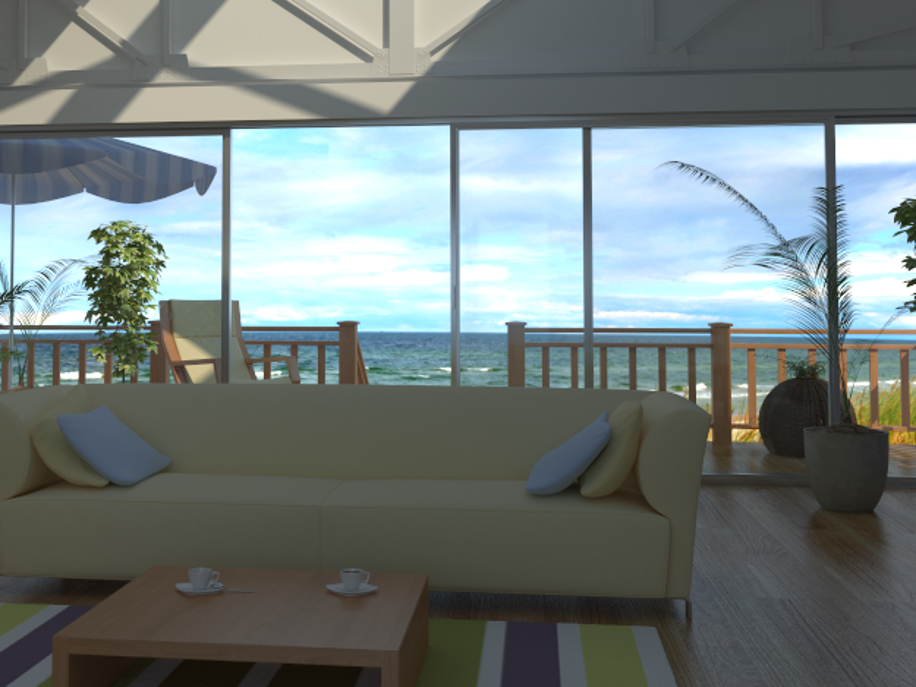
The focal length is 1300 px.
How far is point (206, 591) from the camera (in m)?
3.438
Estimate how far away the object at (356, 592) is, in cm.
344.0
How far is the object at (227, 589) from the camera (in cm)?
343.4
